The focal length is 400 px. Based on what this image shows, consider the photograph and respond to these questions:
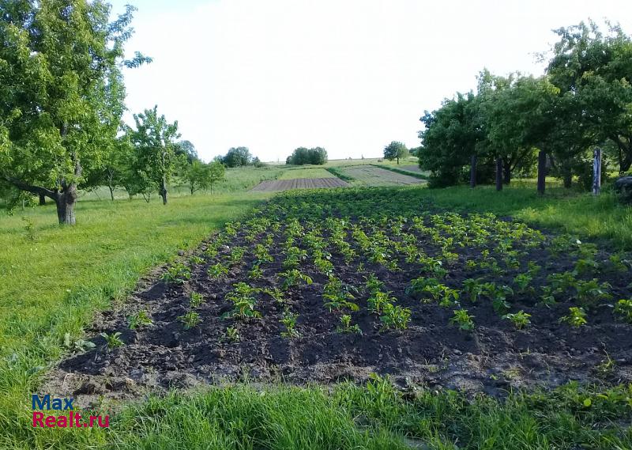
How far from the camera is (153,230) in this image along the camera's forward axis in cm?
1308

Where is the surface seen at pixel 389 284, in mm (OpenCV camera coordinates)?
(1195, 969, 6590)

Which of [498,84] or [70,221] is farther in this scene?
[498,84]

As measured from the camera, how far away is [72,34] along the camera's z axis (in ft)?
45.9

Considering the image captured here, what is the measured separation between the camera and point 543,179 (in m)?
15.6

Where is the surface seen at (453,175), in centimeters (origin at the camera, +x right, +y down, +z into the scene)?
(849, -303, 2495)

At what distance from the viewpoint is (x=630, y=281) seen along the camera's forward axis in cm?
580

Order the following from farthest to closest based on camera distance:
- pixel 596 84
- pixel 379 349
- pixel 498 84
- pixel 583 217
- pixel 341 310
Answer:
pixel 498 84 > pixel 596 84 > pixel 583 217 > pixel 341 310 > pixel 379 349

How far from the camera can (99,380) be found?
157 inches

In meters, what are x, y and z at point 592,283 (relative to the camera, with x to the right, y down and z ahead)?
(3.53, 0.75, 5.15)

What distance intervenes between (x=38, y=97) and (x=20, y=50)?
1.47 m

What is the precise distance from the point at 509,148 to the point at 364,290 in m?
14.5

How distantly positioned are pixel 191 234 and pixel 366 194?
13.9 m

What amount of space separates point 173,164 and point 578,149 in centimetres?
2361

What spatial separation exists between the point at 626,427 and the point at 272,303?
13.9 feet

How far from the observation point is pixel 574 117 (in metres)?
14.9

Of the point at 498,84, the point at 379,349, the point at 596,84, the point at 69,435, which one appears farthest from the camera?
the point at 498,84

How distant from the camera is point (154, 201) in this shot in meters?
32.5

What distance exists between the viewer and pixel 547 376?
361 centimetres

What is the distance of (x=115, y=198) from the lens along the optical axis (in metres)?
42.0

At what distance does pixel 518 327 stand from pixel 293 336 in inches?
104

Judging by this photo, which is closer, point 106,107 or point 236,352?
point 236,352
